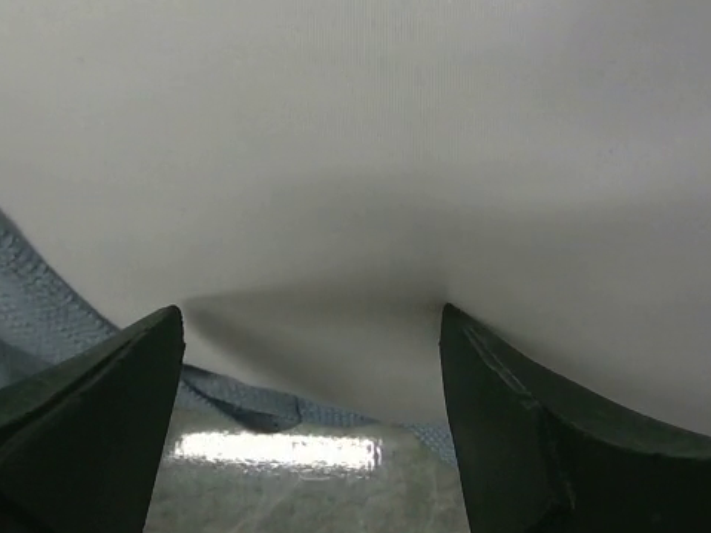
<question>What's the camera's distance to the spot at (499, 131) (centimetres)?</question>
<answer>approximately 11.4 centimetres</answer>
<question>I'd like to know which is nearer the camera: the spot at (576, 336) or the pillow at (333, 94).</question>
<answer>the pillow at (333, 94)</answer>
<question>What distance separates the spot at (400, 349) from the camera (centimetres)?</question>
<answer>approximately 16.1 centimetres</answer>
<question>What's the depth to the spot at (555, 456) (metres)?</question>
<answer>approximately 0.074 metres</answer>
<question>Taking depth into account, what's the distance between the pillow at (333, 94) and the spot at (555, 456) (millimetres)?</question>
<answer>approximately 75 millimetres</answer>
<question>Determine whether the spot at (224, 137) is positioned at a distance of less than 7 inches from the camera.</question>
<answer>yes</answer>
